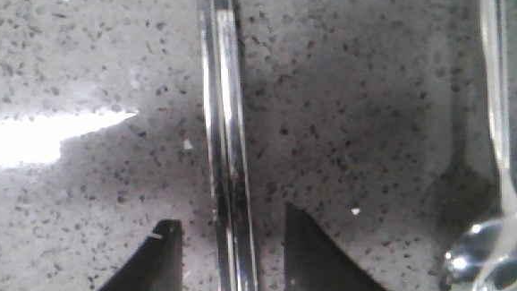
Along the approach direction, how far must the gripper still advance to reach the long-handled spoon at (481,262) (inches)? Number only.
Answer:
0.8
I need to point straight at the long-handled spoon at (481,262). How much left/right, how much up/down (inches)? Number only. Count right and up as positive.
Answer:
(+3.1, -0.7)
